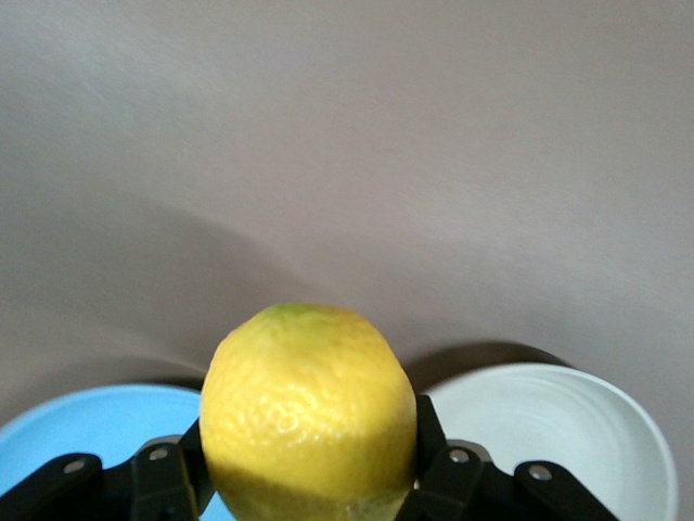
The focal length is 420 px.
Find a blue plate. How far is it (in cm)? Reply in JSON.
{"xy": [106, 422], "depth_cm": 22.5}
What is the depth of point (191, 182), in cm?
21.3
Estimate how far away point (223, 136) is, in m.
0.21
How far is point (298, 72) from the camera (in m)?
0.21
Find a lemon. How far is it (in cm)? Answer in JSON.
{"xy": [309, 409], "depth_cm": 9.9}
